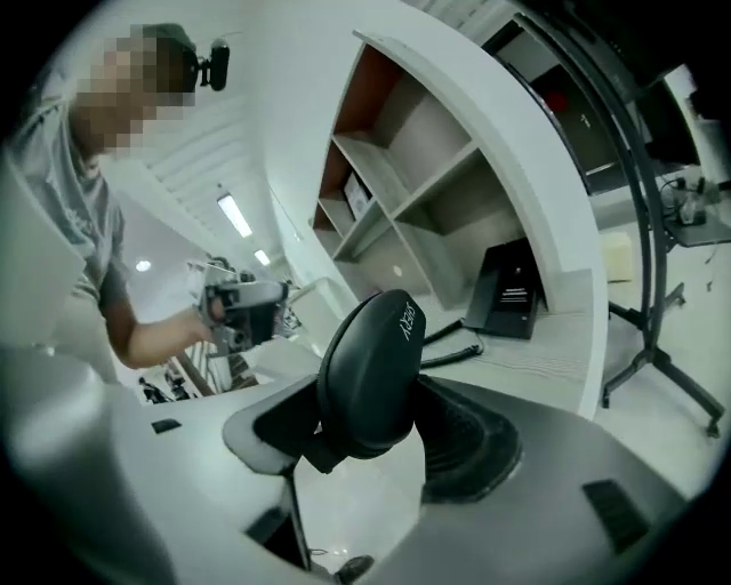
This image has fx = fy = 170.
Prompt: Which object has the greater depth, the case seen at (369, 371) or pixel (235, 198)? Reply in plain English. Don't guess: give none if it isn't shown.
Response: Pixel (235, 198) is the farther one.

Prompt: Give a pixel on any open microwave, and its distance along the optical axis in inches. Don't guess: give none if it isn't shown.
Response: none

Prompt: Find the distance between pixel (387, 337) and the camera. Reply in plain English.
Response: Looks like 3.9 in.

